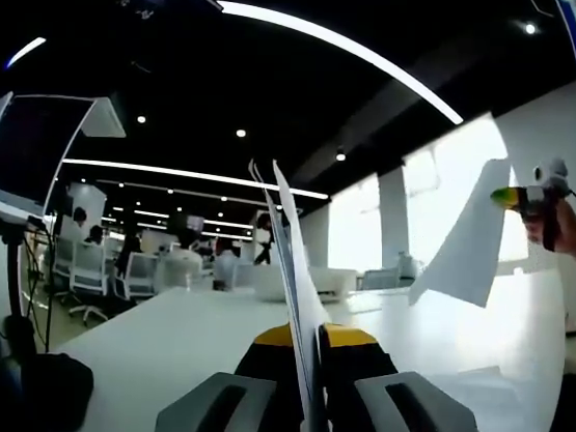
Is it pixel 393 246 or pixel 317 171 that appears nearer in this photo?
pixel 393 246

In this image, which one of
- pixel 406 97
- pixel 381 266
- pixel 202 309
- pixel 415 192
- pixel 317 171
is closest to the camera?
pixel 202 309

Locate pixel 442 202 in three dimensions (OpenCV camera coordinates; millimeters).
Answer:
(2062, -196, 2414)

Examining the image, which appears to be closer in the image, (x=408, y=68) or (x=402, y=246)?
(x=408, y=68)

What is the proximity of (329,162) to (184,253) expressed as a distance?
2879 mm

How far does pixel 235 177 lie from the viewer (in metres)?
4.279

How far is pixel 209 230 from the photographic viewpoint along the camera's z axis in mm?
5851

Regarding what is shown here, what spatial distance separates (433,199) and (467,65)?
6.283 ft

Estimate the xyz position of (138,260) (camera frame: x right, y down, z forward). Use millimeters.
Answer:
(-1729, 489, 2049)

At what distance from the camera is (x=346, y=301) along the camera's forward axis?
84.6 centimetres

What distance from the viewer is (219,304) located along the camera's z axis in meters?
0.680

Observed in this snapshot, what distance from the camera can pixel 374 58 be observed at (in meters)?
1.432

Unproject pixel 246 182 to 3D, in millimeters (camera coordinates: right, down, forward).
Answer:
(-845, -671, 4370)

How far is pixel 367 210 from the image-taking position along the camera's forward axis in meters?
3.911

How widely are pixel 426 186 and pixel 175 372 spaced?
336.6 cm

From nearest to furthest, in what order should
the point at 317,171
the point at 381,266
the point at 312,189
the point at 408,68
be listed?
the point at 408,68 < the point at 381,266 < the point at 317,171 < the point at 312,189

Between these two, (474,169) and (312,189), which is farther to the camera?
(312,189)

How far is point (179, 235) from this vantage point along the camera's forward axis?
2.568 meters

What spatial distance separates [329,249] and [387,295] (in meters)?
4.063

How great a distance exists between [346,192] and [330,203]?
2.096 ft

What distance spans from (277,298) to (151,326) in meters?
0.601

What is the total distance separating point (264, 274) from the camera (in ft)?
2.738

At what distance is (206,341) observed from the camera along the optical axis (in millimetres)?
295
